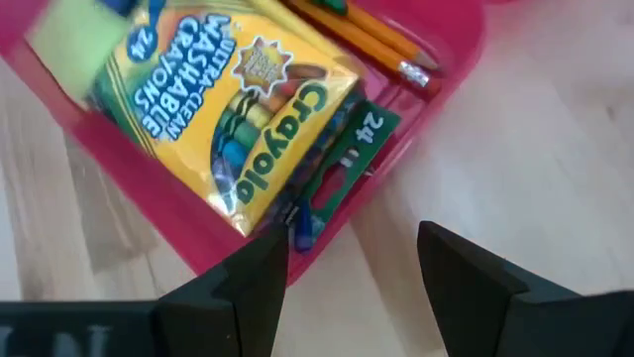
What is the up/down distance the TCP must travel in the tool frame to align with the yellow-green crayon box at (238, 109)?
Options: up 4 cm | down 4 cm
up 4 cm
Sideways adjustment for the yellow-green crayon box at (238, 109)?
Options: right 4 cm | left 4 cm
left 4 cm
